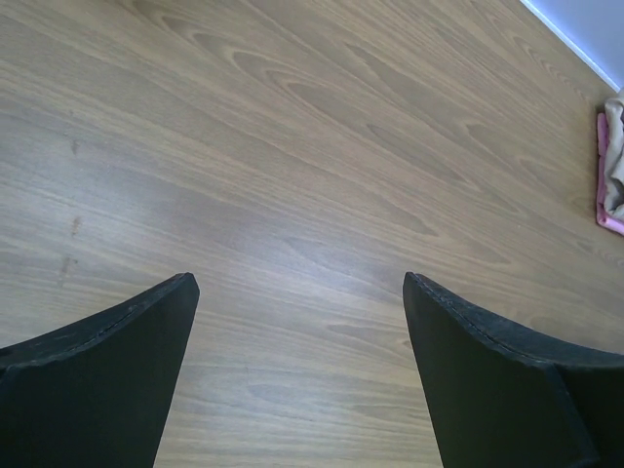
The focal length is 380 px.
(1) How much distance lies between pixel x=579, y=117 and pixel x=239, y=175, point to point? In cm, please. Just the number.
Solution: 57.6
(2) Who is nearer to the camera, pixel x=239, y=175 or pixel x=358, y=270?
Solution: pixel x=239, y=175
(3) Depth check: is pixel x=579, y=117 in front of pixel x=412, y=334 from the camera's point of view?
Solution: no
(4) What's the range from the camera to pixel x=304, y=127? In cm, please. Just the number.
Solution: 37.2
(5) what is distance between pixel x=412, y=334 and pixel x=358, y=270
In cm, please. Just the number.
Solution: 24.7
